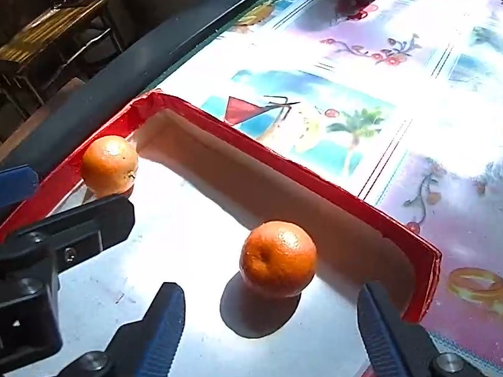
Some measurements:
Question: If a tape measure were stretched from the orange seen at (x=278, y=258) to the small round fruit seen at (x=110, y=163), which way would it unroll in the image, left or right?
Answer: Left

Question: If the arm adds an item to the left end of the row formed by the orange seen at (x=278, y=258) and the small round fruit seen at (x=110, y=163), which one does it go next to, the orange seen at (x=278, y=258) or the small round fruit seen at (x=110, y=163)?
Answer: The small round fruit

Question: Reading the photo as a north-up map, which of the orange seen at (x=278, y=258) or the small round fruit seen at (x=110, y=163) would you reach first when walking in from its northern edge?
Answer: The small round fruit

